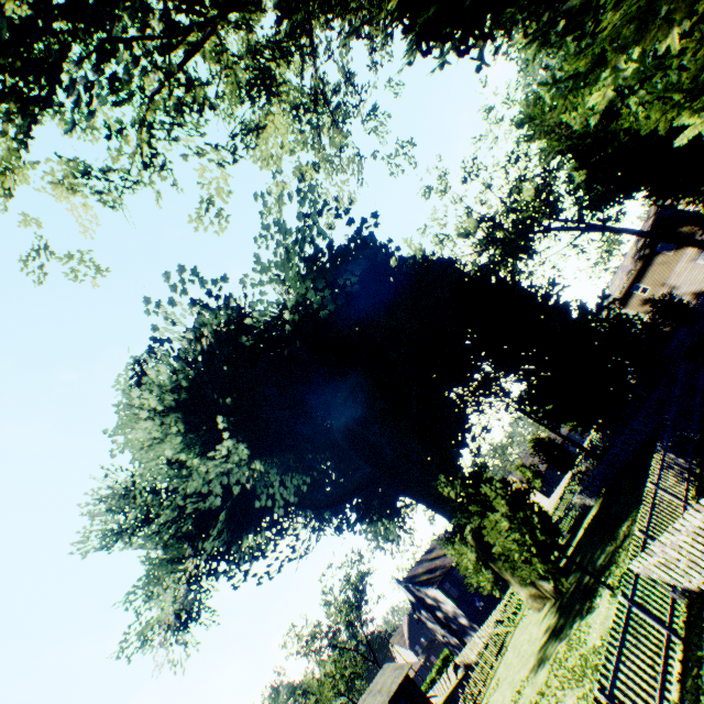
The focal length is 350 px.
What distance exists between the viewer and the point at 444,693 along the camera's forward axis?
4269cm

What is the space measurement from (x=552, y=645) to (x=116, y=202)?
24.4 metres

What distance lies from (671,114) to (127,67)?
74.8ft

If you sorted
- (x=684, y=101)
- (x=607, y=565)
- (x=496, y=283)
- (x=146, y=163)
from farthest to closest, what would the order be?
(x=496, y=283) > (x=607, y=565) > (x=684, y=101) > (x=146, y=163)

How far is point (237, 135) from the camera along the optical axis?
5961 mm

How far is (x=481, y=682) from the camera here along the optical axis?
24.3 meters

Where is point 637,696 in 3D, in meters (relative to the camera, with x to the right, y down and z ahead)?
(5.92, 7.16, 7.30)

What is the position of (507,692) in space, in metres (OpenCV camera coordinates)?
(8.28, 18.10, 18.72)

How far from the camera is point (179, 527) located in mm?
26609

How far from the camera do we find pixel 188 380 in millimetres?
22328

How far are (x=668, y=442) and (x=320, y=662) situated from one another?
2317 inches

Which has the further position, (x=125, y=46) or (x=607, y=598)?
(x=607, y=598)

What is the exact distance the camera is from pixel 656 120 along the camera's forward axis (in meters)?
8.59

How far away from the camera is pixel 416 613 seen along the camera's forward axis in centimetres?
5322

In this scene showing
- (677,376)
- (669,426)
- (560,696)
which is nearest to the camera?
(560,696)

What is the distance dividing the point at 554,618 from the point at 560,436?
68.2 ft

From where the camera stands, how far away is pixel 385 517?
33250 millimetres

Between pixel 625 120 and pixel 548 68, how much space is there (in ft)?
84.2

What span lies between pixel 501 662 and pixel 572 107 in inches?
1262

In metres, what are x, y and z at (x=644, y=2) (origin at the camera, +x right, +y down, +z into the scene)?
(5.93, -7.09, 7.14)

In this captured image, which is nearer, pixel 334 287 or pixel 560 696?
pixel 560 696

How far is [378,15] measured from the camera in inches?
446

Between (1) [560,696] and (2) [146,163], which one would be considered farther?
(1) [560,696]
